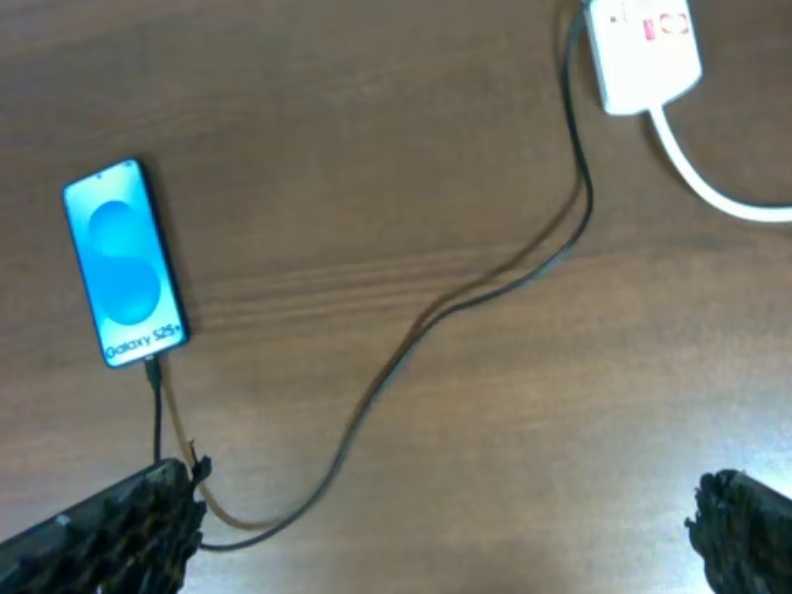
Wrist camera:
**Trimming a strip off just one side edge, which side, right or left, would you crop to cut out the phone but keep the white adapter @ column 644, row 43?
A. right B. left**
B

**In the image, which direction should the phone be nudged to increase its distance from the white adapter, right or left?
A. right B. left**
B

